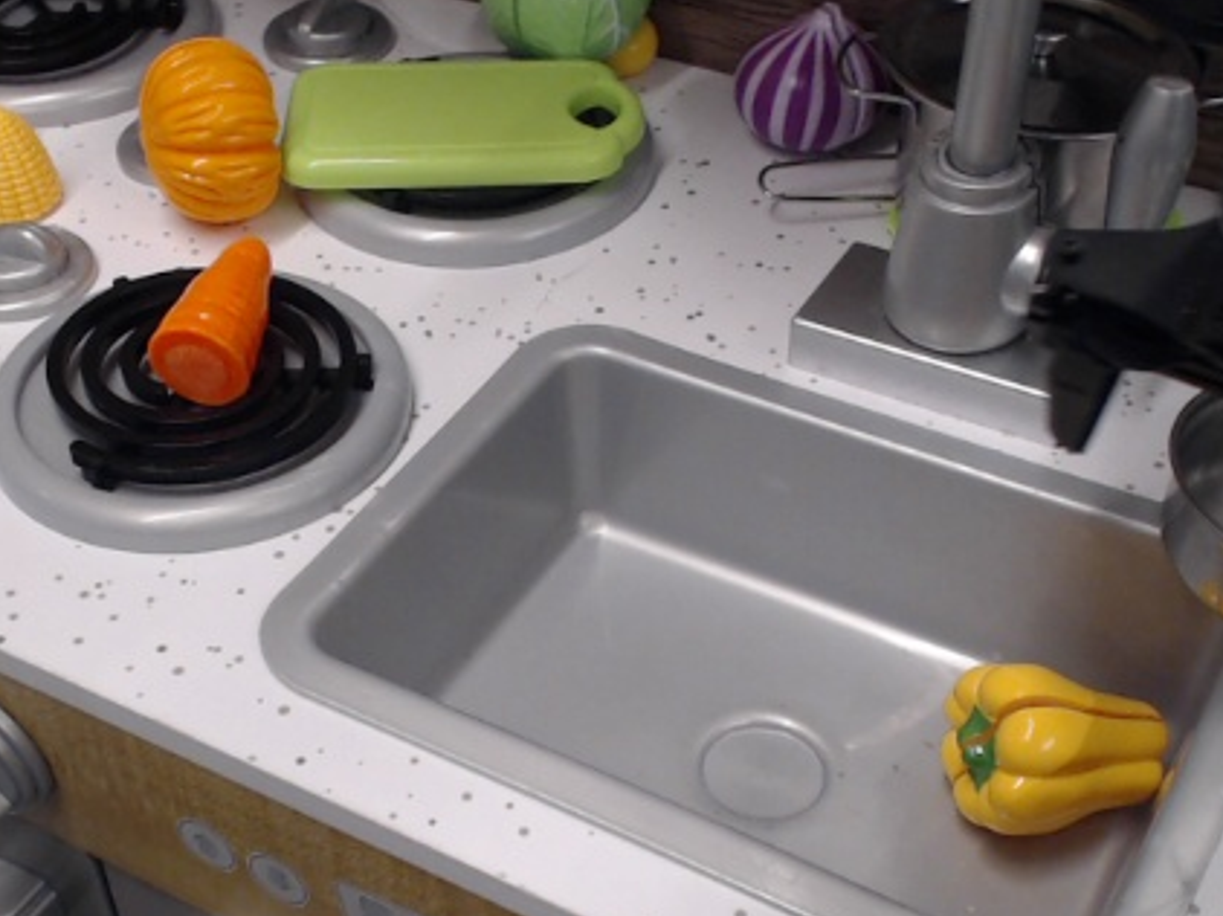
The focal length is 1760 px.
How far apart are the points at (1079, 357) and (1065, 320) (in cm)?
1.2
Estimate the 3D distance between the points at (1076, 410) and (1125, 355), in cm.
2.1
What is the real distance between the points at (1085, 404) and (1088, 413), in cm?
0.4
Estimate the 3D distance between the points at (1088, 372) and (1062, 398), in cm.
1.7
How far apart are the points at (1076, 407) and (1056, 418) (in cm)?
1.1
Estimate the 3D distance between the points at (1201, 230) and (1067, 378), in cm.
4.7
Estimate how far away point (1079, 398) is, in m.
0.456
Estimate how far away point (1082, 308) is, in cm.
43.7
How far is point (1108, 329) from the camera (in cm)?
43.6
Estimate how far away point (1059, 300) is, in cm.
44.3
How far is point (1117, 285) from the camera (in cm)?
42.4
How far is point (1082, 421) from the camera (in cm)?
46.6
